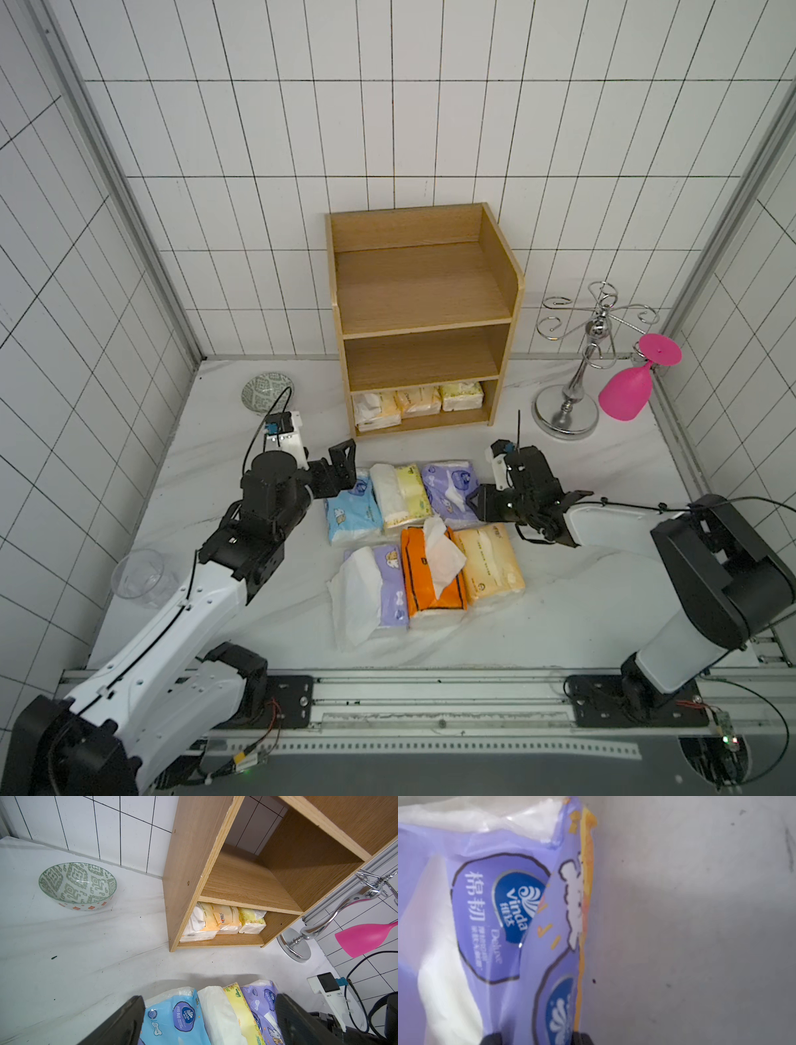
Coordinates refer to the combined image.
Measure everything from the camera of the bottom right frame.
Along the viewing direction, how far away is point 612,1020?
0.112 m or so.
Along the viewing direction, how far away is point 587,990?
0.115 m or so.
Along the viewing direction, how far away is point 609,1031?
0.112 m or so.
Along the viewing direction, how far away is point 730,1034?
0.103 m or so.
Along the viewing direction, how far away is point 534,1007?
0.076 m or so.
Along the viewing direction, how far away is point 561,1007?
0.079 m or so.
